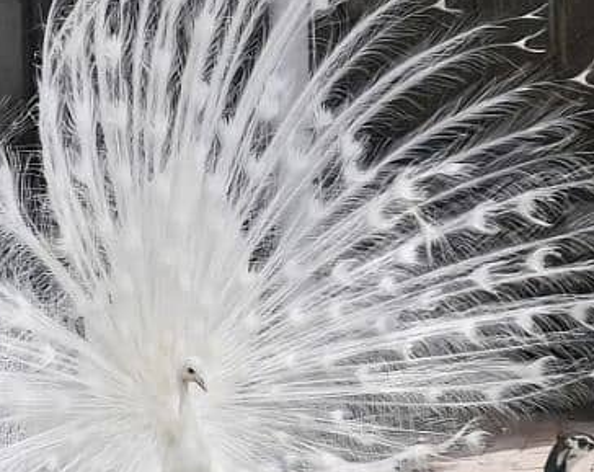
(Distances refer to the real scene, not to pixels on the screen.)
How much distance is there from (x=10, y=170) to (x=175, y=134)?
703 millimetres

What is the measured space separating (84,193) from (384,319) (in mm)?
1392

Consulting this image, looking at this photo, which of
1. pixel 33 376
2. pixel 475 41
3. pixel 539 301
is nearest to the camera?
pixel 33 376

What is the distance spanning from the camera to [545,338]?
7.73 meters

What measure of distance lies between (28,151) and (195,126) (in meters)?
1.14

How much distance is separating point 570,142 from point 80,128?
3399mm

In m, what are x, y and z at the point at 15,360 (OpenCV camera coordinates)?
(-1.10, 0.49, 6.35)

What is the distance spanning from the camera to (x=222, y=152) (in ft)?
22.3

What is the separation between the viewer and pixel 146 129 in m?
6.65

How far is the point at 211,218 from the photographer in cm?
663

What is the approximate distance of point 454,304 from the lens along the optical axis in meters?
7.52

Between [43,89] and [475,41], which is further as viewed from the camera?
[475,41]

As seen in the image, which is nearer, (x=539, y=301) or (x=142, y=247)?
(x=142, y=247)

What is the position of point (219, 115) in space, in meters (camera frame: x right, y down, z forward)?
(-0.32, -0.51, 6.80)

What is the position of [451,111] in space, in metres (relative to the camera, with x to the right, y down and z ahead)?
(0.74, -0.60, 7.75)

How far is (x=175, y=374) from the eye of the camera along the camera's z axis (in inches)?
252

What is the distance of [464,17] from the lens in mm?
9393

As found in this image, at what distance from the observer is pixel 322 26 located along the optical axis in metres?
10.6

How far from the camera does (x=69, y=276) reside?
6.51m

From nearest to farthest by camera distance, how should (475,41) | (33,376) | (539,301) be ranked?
1. (33,376)
2. (539,301)
3. (475,41)

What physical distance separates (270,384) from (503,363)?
133 centimetres

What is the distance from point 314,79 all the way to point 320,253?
0.80 meters
